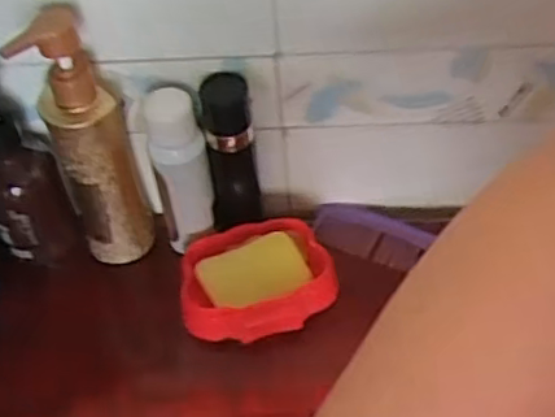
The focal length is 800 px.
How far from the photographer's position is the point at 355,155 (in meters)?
0.645

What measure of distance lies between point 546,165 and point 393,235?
0.352m

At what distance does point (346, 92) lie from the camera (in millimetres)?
595

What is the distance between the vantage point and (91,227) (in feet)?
2.103

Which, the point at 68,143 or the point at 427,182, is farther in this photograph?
the point at 427,182

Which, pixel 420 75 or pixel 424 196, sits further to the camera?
pixel 424 196

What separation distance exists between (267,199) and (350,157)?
3.84 inches

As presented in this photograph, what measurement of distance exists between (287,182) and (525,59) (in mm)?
216

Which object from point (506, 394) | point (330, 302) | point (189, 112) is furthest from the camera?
point (330, 302)

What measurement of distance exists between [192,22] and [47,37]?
101mm

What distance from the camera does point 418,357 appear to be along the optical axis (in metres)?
0.286

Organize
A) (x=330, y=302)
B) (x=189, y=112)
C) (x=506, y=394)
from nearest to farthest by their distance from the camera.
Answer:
(x=506, y=394) < (x=189, y=112) < (x=330, y=302)

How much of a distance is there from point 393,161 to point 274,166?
98 millimetres

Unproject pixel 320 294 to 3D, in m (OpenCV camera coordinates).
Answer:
(0.033, 0.066, 0.612)

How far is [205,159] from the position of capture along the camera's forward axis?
0.602m

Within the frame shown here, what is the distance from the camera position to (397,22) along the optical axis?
0.539 metres

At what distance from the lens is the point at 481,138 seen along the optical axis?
2.064 feet

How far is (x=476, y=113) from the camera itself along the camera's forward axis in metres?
0.610

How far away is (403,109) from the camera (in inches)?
23.91

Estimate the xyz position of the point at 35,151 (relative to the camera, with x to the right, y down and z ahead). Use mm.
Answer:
(-183, -43, 608)

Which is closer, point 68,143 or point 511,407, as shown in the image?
point 511,407

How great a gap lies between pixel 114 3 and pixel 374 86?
0.635ft

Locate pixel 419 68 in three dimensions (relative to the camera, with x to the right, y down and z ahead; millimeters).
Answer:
(103, -101, 576)
